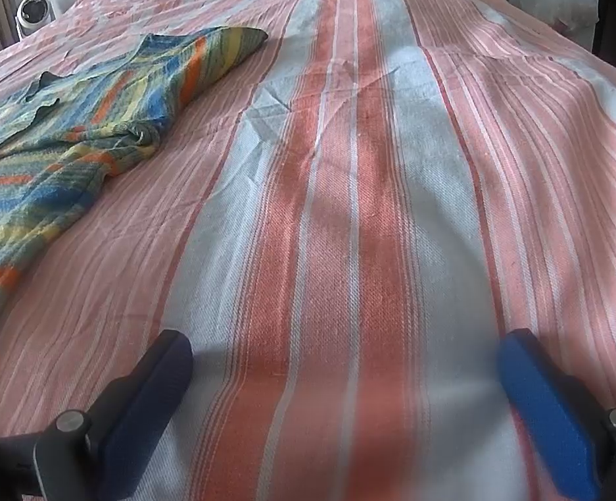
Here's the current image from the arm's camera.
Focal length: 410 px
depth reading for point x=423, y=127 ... 160 mm
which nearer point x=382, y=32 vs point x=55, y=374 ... Point x=55, y=374
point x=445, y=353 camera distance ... 94 mm
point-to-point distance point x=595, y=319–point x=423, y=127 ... 106 mm
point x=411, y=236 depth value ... 120 mm
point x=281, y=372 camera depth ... 100 mm
